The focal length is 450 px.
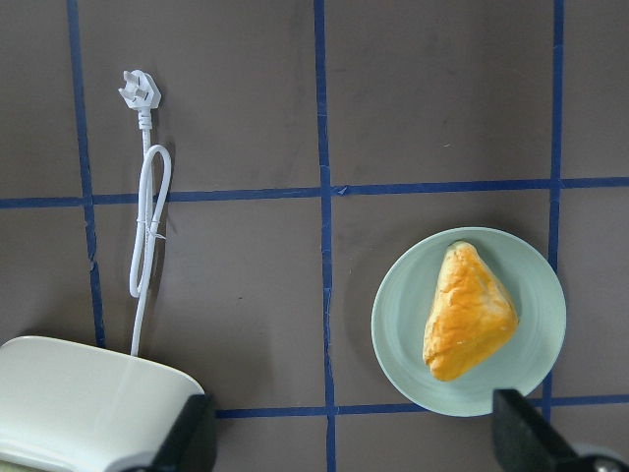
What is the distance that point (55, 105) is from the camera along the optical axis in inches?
17.89

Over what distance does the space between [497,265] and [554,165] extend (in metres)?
0.118

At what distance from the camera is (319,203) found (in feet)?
1.535

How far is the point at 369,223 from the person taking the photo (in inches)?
18.53

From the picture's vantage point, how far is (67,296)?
0.481 meters

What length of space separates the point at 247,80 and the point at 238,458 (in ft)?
1.331

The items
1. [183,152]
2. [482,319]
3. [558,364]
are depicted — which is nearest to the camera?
[482,319]

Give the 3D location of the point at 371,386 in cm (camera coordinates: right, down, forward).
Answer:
(5.5, 16.7, 49.3)

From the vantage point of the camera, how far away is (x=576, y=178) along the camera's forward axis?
0.466m

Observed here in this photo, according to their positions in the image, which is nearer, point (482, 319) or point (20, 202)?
point (482, 319)

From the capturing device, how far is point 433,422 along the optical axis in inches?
19.64

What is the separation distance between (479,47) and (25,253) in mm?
510

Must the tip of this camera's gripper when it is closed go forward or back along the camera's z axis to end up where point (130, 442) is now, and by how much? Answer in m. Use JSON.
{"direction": "forward", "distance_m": 0.198}

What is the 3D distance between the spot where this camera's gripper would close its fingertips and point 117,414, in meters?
0.300

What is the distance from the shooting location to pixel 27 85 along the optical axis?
451 millimetres

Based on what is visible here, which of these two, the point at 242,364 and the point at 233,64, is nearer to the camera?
the point at 233,64

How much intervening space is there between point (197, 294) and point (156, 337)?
0.213 feet

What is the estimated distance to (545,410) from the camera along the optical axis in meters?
0.499

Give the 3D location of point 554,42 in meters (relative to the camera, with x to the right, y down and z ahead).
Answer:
(0.232, -0.189, 0.448)

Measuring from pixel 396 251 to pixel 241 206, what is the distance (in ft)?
0.550

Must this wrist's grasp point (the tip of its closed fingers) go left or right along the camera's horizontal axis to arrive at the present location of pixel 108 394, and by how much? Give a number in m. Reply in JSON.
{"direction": "left", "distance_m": 0.198}

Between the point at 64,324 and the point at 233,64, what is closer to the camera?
the point at 233,64

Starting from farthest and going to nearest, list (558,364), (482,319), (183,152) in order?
(558,364)
(183,152)
(482,319)

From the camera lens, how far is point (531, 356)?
47.6 cm

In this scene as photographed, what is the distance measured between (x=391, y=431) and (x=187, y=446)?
0.435 metres

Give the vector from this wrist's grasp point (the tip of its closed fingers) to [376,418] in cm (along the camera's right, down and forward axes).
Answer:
(5.1, 14.3, 33.8)

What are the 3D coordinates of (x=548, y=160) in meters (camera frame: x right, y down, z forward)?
(0.233, -0.074, 0.463)
